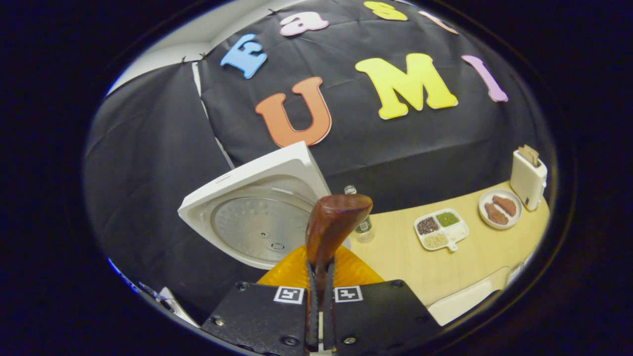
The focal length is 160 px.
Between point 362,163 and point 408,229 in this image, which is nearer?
point 408,229

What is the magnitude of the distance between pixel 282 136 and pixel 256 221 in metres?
0.524

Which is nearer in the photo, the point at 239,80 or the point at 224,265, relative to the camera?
the point at 239,80

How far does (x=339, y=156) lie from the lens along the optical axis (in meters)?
0.622

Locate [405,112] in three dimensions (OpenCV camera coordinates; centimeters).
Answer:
(33.0, -29.6, 48.2)

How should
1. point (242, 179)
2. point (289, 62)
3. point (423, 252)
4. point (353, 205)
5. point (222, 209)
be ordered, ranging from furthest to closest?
point (289, 62), point (423, 252), point (222, 209), point (242, 179), point (353, 205)

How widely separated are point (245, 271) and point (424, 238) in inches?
36.15

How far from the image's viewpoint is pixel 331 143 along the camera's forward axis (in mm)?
610

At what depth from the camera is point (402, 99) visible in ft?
1.532

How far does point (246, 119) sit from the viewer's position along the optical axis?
0.593 meters

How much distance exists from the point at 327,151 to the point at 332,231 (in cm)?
57.0

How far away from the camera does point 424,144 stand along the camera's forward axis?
1.627 ft

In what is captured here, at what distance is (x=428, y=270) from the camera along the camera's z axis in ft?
0.888

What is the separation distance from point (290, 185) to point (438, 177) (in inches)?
25.06

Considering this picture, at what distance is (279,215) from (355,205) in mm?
117

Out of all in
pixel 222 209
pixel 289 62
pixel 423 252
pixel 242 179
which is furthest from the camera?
pixel 289 62

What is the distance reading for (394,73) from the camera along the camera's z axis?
1.406 ft

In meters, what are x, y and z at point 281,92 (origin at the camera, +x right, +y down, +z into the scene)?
(-0.149, -0.414, 0.543)

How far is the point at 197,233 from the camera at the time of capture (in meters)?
0.618

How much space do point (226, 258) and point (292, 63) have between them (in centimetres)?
113.6

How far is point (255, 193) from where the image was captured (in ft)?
0.494

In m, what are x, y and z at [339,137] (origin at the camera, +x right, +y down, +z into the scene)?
(0.083, -0.195, 0.593)

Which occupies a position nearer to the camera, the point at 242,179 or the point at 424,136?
the point at 242,179
